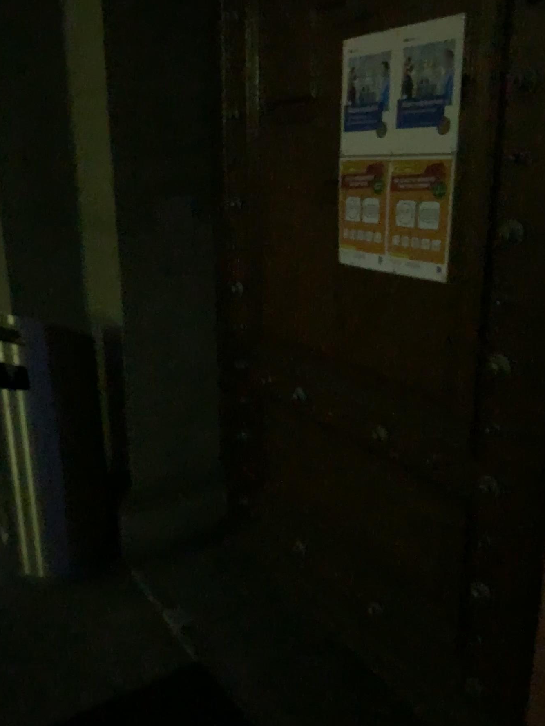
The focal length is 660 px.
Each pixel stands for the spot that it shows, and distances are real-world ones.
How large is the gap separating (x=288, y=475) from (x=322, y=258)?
2.78 feet

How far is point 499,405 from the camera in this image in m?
1.54

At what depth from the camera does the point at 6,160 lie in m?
2.60

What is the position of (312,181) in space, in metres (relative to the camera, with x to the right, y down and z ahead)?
(0.12, -0.55, 1.99)

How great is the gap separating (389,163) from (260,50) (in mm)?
732

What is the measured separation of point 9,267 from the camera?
8.97ft

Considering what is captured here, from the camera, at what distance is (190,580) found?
2467mm

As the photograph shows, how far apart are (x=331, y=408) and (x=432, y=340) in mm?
515

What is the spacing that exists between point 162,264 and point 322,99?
2.89 ft

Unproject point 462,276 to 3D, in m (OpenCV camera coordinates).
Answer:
(0.46, -0.21, 1.59)

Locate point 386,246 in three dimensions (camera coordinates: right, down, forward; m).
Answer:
(0.31, -0.31, 1.77)

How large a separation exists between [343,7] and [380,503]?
141 cm

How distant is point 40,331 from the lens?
220cm

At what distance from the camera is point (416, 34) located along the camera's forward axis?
156cm

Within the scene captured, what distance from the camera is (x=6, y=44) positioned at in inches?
96.6

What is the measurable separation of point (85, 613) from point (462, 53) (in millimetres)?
2086

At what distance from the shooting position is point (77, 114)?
2444mm

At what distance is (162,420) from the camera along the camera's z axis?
2605mm

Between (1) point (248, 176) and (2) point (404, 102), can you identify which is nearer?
(2) point (404, 102)
